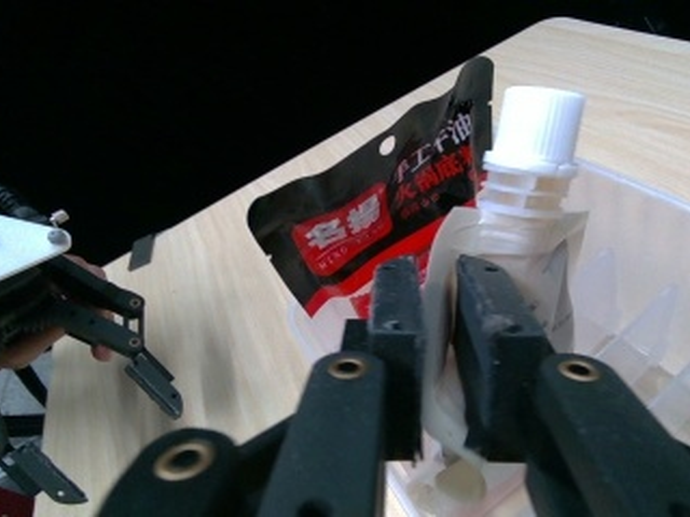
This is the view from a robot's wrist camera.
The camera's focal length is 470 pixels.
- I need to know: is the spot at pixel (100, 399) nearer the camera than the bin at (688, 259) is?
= Nope.
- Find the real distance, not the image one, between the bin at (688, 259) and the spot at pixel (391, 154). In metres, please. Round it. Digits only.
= 0.12
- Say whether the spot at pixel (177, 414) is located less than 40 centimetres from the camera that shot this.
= Yep.
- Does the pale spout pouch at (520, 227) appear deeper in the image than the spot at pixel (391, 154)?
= Nope.
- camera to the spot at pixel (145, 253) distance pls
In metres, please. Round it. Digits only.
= 0.47
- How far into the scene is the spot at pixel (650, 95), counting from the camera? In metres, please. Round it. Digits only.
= 0.35
